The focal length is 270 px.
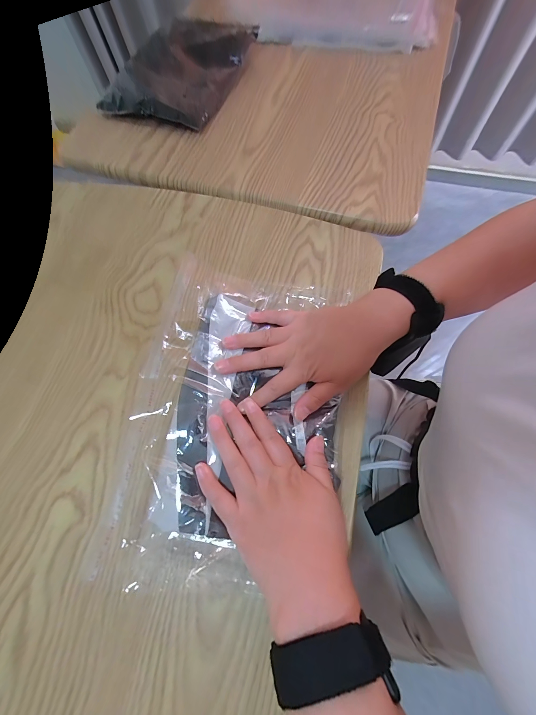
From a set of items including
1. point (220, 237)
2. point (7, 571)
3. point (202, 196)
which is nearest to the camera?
point (7, 571)

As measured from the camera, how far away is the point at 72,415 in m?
0.290

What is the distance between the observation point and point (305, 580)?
166mm

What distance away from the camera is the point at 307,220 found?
38.0cm

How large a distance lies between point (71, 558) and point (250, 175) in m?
0.520

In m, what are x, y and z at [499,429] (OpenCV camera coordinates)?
(0.135, 0.042, 0.156)

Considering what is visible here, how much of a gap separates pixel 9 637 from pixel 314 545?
275 mm

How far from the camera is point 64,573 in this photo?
24.1cm

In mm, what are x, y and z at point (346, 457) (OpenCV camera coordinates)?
(79, 100, 269)

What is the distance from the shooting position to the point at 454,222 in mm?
1414

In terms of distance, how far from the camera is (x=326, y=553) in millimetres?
179

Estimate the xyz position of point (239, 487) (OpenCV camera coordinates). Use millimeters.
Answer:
(-24, 108, 224)

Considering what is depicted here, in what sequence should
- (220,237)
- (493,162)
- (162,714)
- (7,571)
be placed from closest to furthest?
1. (162,714)
2. (7,571)
3. (220,237)
4. (493,162)

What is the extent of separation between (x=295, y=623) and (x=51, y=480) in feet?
0.853

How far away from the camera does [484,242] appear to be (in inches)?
9.78

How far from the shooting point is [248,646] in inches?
8.71

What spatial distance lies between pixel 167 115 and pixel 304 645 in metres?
0.652

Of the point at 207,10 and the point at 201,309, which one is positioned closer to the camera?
the point at 201,309

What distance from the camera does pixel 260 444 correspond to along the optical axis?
23.8 cm

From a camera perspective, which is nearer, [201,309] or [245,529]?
[245,529]

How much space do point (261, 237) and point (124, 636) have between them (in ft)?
1.437

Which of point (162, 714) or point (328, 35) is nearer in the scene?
point (162, 714)

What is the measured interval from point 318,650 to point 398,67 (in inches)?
32.32
